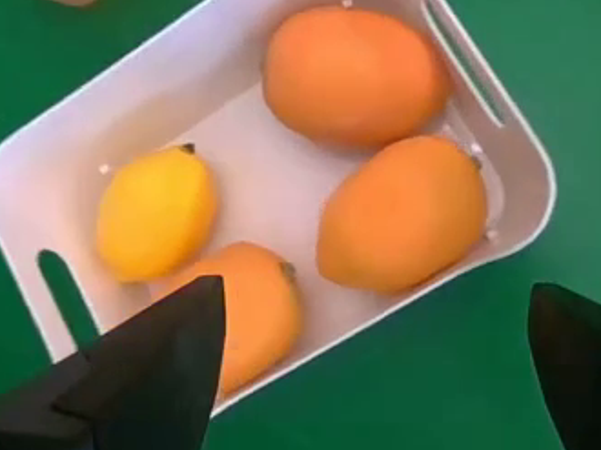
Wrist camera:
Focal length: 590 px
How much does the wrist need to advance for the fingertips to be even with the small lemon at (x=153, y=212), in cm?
14.5
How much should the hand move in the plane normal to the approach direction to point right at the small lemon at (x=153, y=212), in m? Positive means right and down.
-0.088, 0.041
